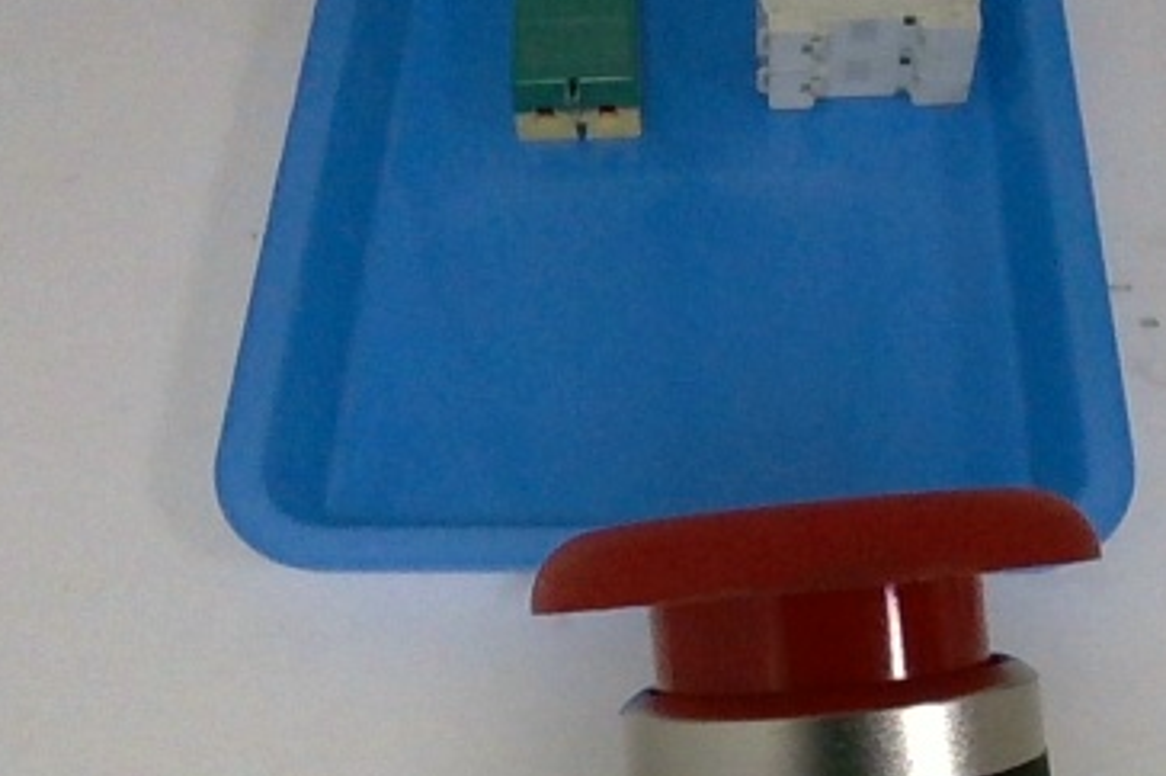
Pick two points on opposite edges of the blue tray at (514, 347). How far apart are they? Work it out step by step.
Actual span ≈ 26.3 cm
Opposite edges: (277, 189), (1090, 189)
Span in the image = 1090 − 277 = 813 px
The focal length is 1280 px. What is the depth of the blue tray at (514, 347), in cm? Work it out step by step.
Distance = focal length × actual span / span in the image = 1280 × 26.3 / 813 = 41.4 cm
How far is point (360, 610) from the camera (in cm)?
38.2
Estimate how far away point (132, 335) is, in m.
0.42
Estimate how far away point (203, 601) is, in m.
0.38
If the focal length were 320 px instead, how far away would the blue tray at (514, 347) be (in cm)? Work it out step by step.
Distance = focal length × actual span / span in the image = 320 × 26.3 / 813 = 10.4 cm
